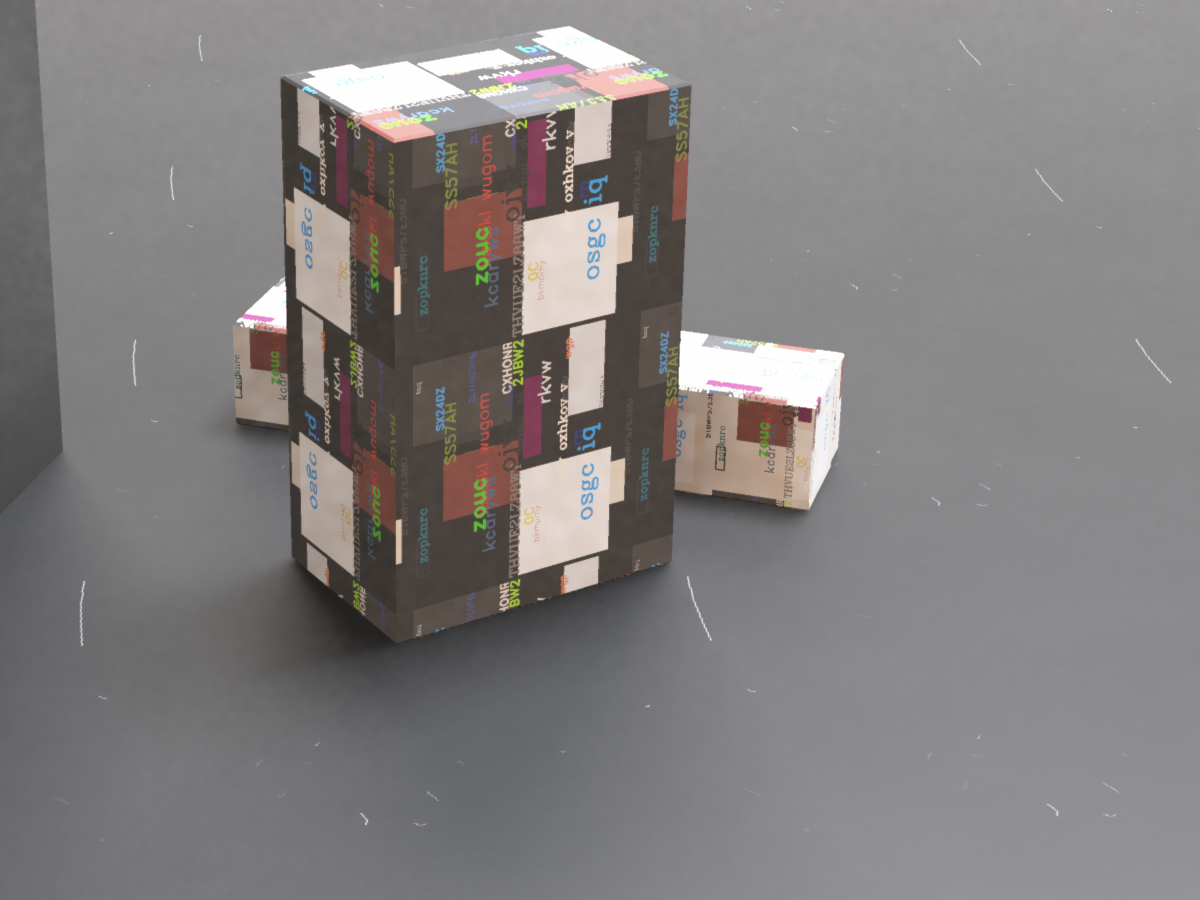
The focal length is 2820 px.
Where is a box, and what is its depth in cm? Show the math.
Location: (482, 323)
Opposite edges: (484, 41), (498, 613)
Apparent span = √((498 - 484)² + (613 - 41)²) = 572 px
Actual span ≈ 17.4 cm
Depth = focal length · actual span / apparent span = 2820 · 17.4 / 572 = 85.8 cm
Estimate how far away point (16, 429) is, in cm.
92.4
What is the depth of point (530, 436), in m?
0.848
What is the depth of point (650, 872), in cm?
74.4
